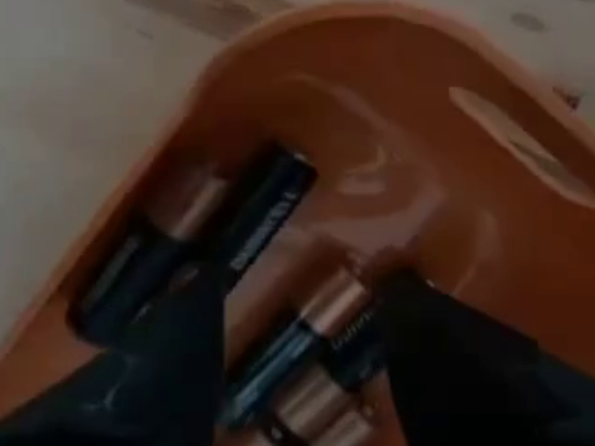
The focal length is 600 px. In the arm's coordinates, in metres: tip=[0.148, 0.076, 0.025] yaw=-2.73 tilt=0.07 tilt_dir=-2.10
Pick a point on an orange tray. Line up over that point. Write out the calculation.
Orange tray: at (473, 189)
Going straight down, the gripper lands at: (287, 233)
Gap right in the image ≈ 0.042 m
Gap up in the image ≈ 0.009 m
Image right, in the arm's axes = (cos(yaw), sin(yaw)) = (cos(-2.73), sin(-2.73)) = (-0.916, -0.400)
Image up, in the arm's axes = (-sin(yaw), cos(yaw)) = (0.400, -0.916)
Move = gap right × image right + gap up × image up = 0.042 × (-0.916, -0.400) + 0.009 × (0.400, -0.916) = (-0.035, -0.025) m
Target = tip + move = (0.148, 0.076) + (-0.035, -0.025) = (0.113, 0.051) m
Distance to move = √((-0.035)² + (-0.025)²) = 0.043 m
Lined up before the move (within 0.02 m)? 0.043 ≥ 0.02, so no
